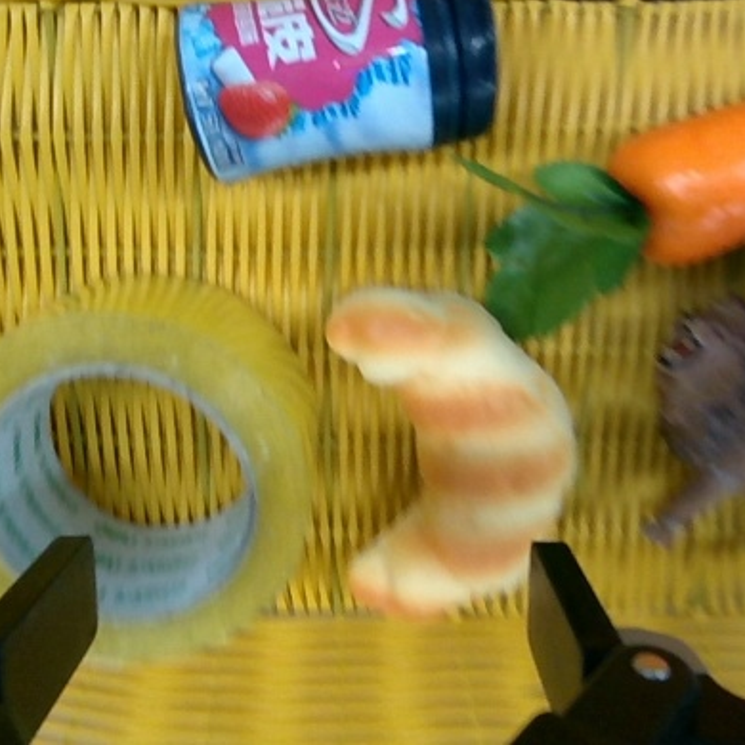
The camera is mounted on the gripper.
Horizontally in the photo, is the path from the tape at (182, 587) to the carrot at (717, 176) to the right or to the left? right
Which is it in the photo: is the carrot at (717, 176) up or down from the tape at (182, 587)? up
